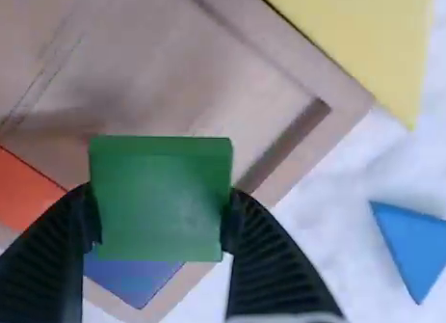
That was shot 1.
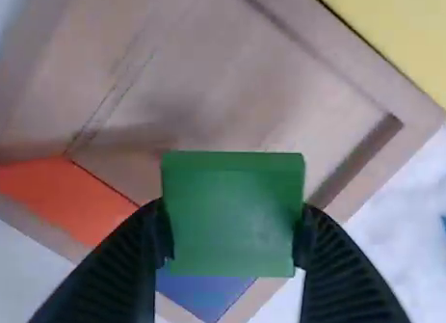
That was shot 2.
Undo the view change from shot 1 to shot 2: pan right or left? Right.
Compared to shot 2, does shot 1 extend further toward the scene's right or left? Right.
